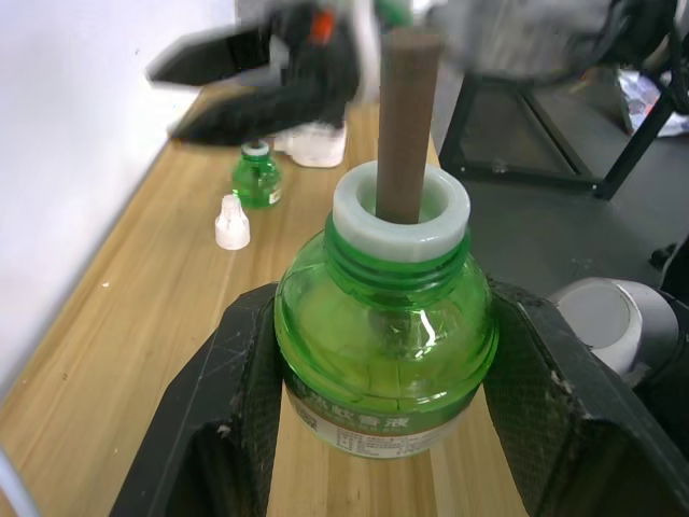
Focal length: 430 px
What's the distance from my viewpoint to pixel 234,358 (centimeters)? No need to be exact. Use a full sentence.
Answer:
Pixel 234,358 lies at roughly 7 cm from the camera.
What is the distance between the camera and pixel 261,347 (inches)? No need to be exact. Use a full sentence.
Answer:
The camera sees pixel 261,347 at a depth of 3 in.
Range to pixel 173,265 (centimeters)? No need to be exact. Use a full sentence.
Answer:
The range from the camera to pixel 173,265 is 32 cm.
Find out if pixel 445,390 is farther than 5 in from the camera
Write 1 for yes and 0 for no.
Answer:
0
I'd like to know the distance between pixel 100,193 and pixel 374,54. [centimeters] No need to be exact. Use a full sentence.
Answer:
The distance from pixel 100,193 to pixel 374,54 is 23 cm.
